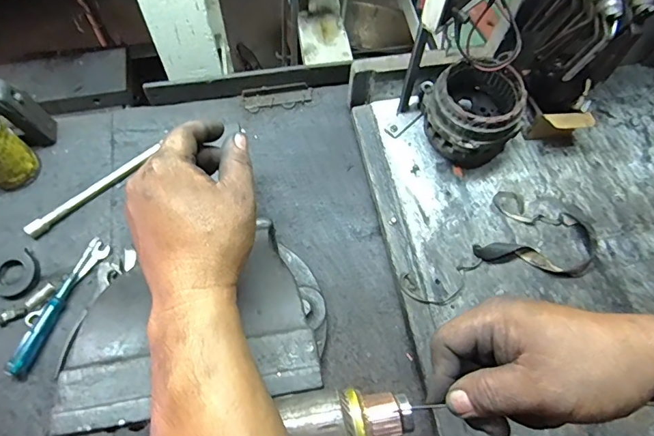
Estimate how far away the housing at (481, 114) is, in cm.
67.0
